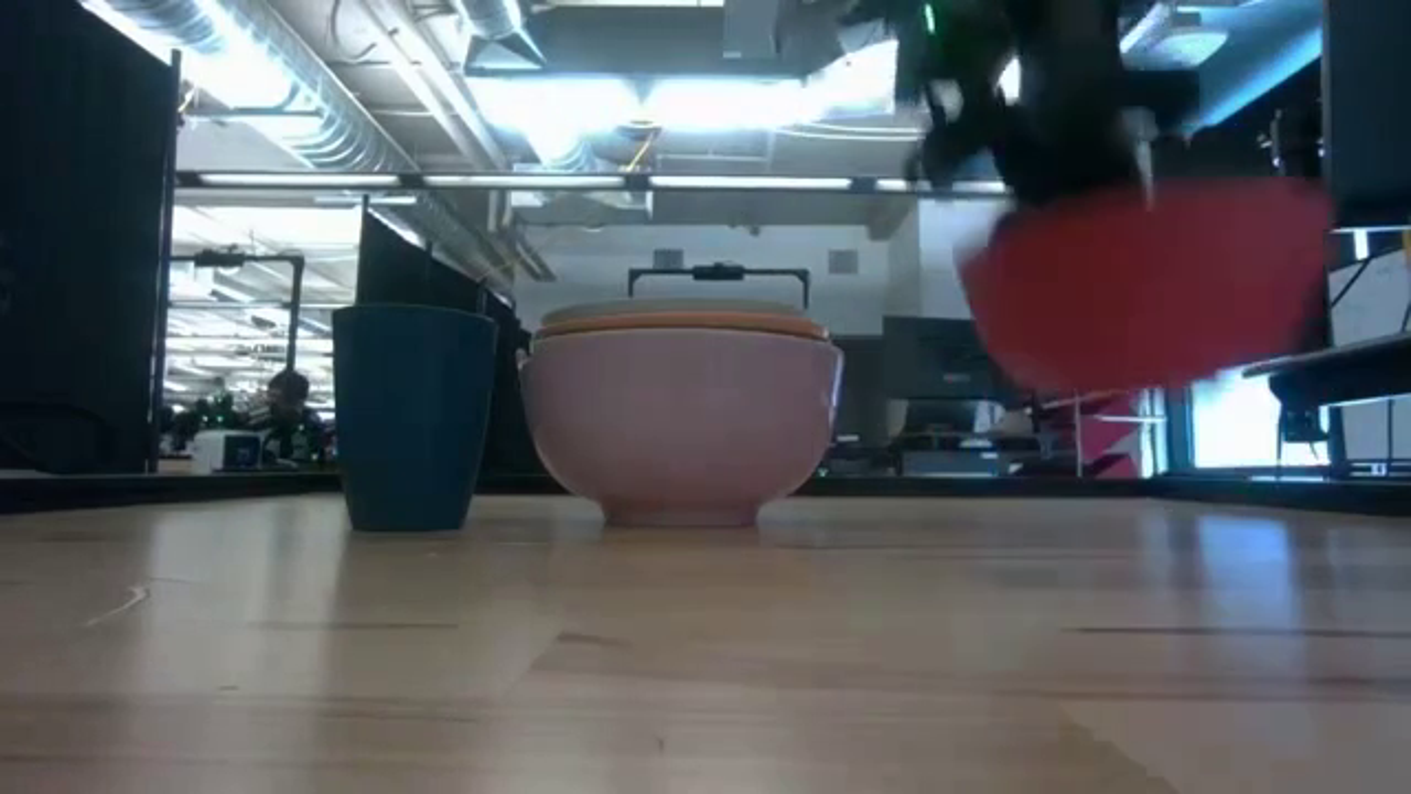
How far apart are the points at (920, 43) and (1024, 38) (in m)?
0.063
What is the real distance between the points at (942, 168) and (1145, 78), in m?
0.110
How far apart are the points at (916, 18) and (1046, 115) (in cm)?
12.4
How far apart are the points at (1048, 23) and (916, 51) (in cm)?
7.5
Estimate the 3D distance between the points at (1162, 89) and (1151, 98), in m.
0.006
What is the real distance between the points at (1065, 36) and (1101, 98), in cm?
11.0
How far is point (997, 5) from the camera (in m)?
0.426
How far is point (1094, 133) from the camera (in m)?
0.369
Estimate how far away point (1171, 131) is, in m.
0.347
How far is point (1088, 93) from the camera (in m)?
0.333
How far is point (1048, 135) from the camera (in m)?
0.360
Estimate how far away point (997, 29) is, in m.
0.426
